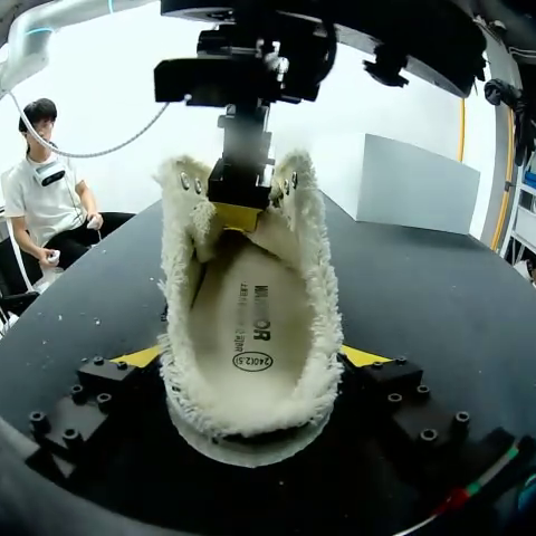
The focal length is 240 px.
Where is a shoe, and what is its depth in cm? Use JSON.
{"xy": [251, 369], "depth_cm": 9.9}
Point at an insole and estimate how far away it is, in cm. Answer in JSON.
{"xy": [261, 300], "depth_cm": 14.3}
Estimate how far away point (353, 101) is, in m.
1.122
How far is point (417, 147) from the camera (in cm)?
26.8
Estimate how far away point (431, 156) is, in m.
0.269
